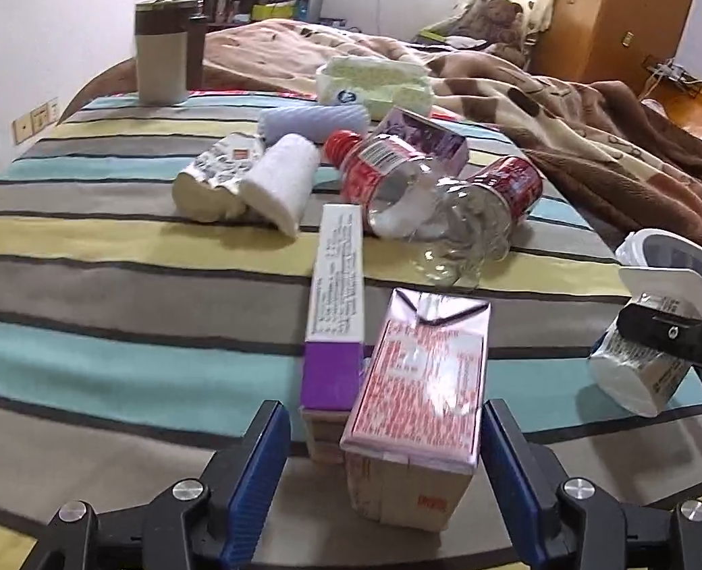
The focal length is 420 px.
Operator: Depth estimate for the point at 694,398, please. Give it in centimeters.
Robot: 19.0
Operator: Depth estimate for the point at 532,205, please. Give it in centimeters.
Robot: 28.0
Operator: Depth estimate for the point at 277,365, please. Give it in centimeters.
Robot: 17.9
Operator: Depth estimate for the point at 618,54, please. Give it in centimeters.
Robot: 157.0
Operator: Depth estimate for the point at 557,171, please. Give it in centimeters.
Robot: 58.3
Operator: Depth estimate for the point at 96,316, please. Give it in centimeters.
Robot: 18.2
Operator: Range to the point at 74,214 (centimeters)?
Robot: 24.6
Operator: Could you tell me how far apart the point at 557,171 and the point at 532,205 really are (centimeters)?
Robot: 38.0
